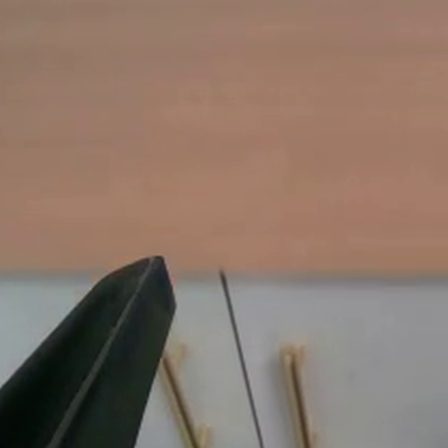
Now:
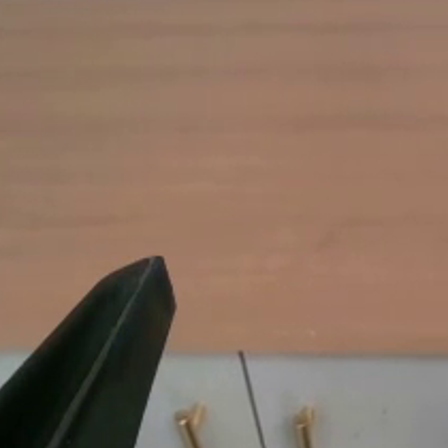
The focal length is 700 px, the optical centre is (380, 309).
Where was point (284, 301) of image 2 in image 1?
[270, 218]
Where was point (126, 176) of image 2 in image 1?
[103, 99]
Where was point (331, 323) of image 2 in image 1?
[321, 238]
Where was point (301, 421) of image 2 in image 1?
[289, 357]
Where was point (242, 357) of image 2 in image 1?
[223, 280]
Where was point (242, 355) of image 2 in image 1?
[223, 277]
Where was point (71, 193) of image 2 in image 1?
[43, 115]
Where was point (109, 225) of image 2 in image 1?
[82, 145]
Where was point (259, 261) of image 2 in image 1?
[243, 179]
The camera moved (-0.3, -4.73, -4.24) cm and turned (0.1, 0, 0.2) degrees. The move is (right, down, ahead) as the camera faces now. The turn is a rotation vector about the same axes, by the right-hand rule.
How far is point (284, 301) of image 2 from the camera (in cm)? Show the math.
Same point in image 1: (270, 218)
Lens distortion: small
Corrected for the turn = (270, 218) rotated by (-0.1, 0, -0.2) degrees = (270, 220)
Parallax in y = 220 - 301 = -81 px
Pixels from centre = 220 - 309 = -89 px
Depth = (focal length × move down - pixels from centre × move ahead) / parallax = (700 × (-4.73) - (-89) × (-4.24)) / (-81) = (-3311 - 377.36) / (-81) = -3688.36 / (-81) = 45.5 cm
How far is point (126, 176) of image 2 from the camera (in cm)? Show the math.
Same point in image 1: (103, 99)
Lens distortion: small
Corrected for the turn = (103, 99) rotated by (-0.1, 0, -0.2) degrees = (102, 101)
Parallax in y = 101 - 176 = -75 px
Pixels from centre = 101 - 309 = -208 px
Depth = (focal length × move down - pixels from centre × move ahead) / parallax = (700 × (-4.73) - (-208) × (-4.24)) / (-75) = (-3311 - 881.92) / (-75) = -4192.92 / (-75) = 55.9 cm
